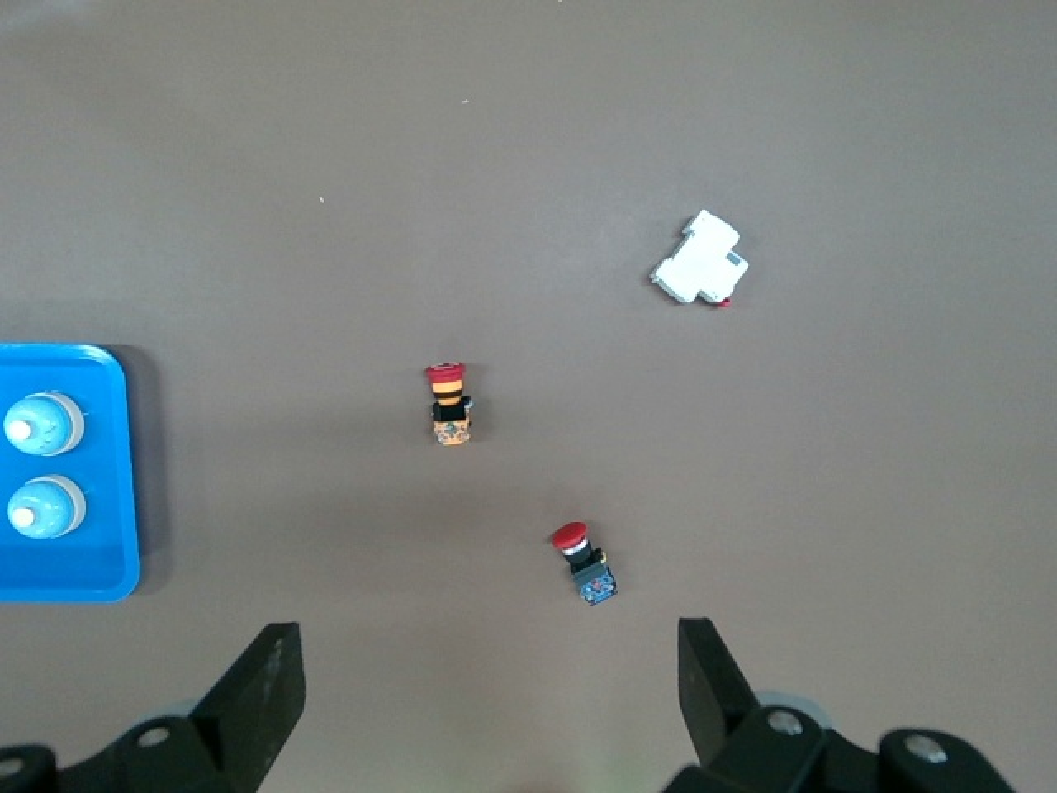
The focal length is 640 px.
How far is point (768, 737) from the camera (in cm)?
10.0
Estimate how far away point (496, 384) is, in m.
0.641
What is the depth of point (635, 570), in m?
0.666
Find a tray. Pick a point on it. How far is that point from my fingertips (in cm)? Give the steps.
Where the fingertips would meet: at (489, 631), depth: about 16.4 cm
Tray: at (90, 565), depth: about 66.7 cm
Ahead = object depth - fingertip depth = 66.7 - 16.4 = 50.3 cm
Right of the fingertips: about -45.5 cm
Down from the fingertips: about 11.6 cm
Distance = sqrt(ahead^2 + right^2 + down^2) = sqrt(50.3^2 + (-45.5)^2 + 11.6^2) = 68.8 cm
